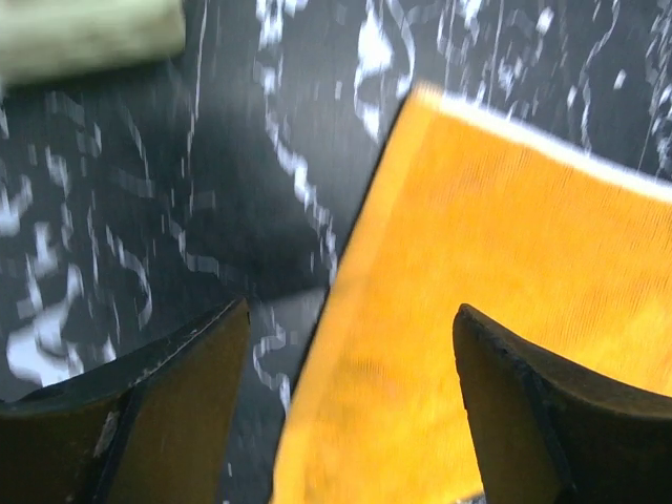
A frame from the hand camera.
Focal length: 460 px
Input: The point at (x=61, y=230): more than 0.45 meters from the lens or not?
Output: No.
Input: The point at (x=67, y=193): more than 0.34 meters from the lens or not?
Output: No.
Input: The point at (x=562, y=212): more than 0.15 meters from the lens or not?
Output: Yes.
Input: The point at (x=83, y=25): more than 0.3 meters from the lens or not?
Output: No.
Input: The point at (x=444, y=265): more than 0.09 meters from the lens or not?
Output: Yes.
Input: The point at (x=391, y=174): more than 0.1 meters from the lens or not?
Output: Yes.
